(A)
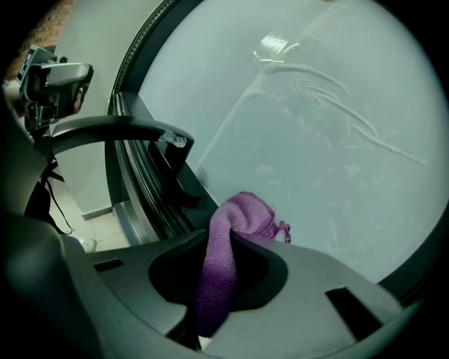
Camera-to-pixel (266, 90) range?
93 mm
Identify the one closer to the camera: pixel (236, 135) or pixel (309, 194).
Pixel (309, 194)
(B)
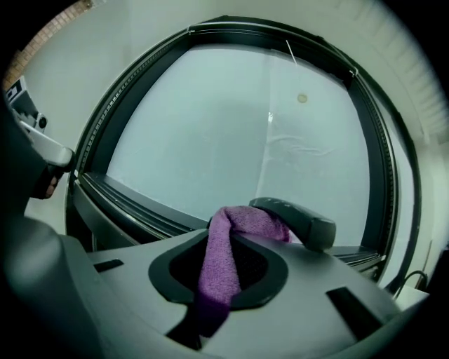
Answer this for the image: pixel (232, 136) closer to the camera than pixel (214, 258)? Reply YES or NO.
NO
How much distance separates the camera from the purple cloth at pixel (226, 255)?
79 mm
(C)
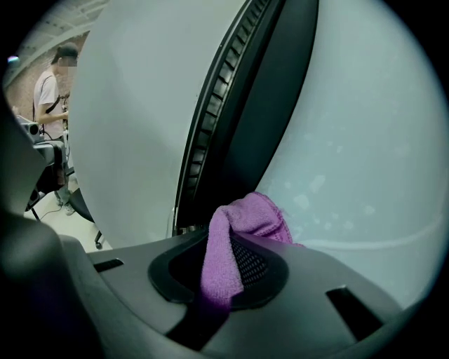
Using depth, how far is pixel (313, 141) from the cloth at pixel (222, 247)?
119 mm
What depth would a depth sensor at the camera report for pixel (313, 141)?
68 mm
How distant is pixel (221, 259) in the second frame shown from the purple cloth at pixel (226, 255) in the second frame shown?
6 mm
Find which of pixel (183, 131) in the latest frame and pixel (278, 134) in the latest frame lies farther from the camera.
Pixel (183, 131) in the latest frame
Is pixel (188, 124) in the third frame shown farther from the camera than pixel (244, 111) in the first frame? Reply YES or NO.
YES
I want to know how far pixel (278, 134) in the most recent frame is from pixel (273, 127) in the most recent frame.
11 mm
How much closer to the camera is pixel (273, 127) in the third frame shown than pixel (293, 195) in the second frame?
88 mm
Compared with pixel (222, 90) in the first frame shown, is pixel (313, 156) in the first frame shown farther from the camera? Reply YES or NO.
NO
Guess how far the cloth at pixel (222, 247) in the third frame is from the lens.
86 mm
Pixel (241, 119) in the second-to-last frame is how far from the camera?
214 mm
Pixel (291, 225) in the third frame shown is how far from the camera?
94 mm
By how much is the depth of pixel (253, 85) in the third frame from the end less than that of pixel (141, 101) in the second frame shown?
152 mm
